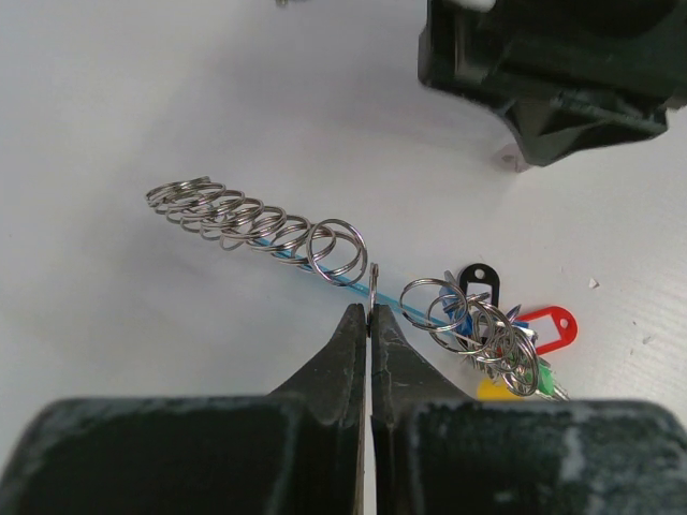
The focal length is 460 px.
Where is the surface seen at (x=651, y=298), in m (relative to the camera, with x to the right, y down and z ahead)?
(0.167, 0.022, 0.237)

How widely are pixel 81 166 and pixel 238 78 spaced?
0.401ft

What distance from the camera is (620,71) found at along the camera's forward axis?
0.471ft

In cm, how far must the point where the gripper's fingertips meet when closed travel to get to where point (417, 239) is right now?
12.8

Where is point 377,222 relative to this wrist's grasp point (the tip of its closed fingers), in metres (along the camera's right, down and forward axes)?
(0.012, -0.039, 0.127)

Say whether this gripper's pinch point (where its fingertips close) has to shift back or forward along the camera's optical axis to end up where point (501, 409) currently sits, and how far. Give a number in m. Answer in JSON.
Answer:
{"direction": "back", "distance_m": 0.116}

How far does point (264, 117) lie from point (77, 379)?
0.20 metres

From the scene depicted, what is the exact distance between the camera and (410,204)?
275mm

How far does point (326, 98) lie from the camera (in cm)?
30.4

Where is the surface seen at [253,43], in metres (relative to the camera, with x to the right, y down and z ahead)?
(-0.061, -0.149, 0.326)

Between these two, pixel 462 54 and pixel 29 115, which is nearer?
pixel 462 54

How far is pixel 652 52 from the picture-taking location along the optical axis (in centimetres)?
14.4

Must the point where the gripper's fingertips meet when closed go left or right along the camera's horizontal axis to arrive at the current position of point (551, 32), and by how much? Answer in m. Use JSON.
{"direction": "right", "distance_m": 0.055}

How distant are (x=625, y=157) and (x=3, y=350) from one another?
394mm

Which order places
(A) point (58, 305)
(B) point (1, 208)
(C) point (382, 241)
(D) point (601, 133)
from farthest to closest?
(B) point (1, 208) > (A) point (58, 305) > (C) point (382, 241) > (D) point (601, 133)

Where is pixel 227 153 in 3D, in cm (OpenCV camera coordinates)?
(-7.5, -6.7, 30.7)

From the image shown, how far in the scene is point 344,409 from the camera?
0.07 metres

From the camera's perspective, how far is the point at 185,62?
333 millimetres

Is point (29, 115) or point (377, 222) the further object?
point (29, 115)

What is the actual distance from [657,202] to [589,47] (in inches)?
6.06

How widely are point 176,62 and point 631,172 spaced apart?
1.008 ft

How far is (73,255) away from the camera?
307 millimetres

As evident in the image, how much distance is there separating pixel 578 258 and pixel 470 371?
0.289ft

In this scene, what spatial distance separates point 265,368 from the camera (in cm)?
26.6

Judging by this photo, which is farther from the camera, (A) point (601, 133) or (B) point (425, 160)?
(B) point (425, 160)

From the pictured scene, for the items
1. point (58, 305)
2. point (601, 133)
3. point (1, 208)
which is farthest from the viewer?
point (1, 208)

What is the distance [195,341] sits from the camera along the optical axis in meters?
0.28
